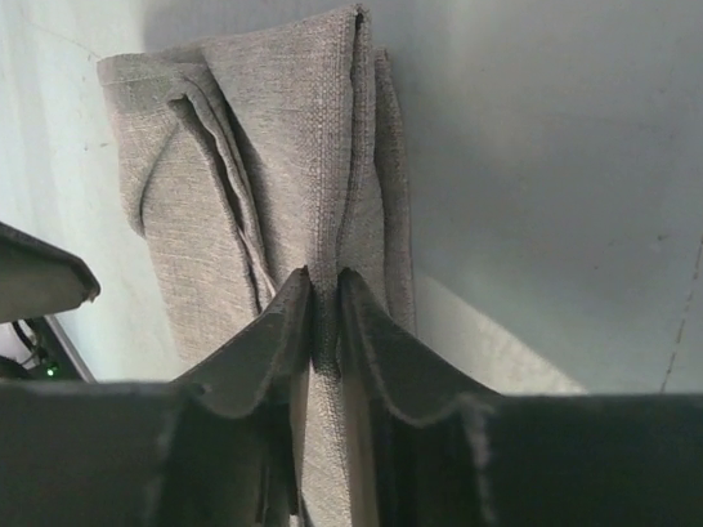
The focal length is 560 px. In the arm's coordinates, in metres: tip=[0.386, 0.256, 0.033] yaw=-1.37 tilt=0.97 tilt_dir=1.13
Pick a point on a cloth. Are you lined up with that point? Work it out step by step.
Cloth: pixel (255, 115)
Spot straight below the gripper: (378, 259)
Gap right in the image ≈ -0.031 m
Gap up in the image ≈ 0.040 m
Image right, in the arm's axes = (cos(yaw), sin(yaw)) = (cos(-1.37), sin(-1.37)) = (0.199, -0.980)
Image up, in the arm's axes = (-sin(yaw), cos(yaw)) = (0.980, 0.199)
Move = gap right × image right + gap up × image up = -0.031 × (0.199, -0.980) + 0.040 × (0.980, 0.199) = (0.033, 0.038) m
Target = tip + move = (0.386, 0.256) + (0.033, 0.038) = (0.419, 0.294) m
Distance to move = √(0.033² + 0.038²) = 0.050 m
Lined up (within 0.02 m)? 0.050 ≥ 0.02, so no
